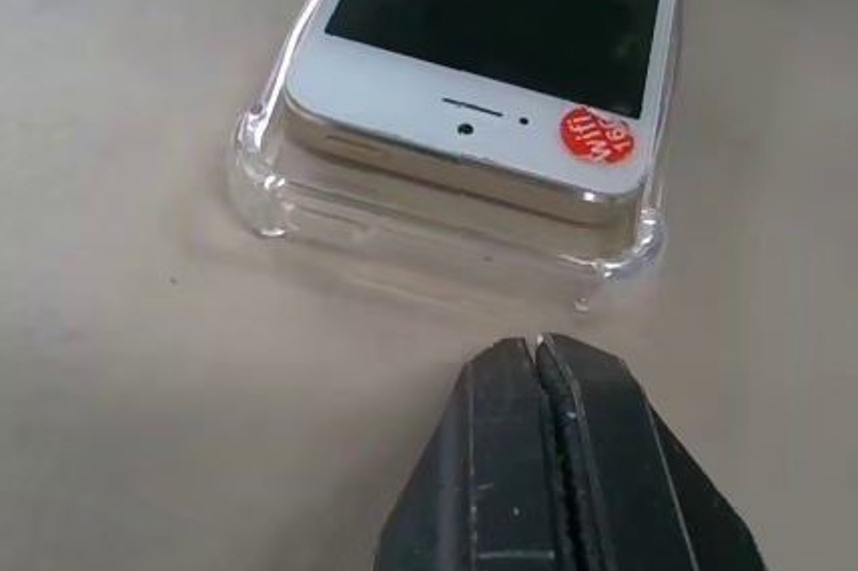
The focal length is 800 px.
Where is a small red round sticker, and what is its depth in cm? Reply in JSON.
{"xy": [596, 139], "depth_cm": 11.2}
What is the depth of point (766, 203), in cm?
12.8
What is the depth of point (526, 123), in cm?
11.2
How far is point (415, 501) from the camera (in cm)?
6.9
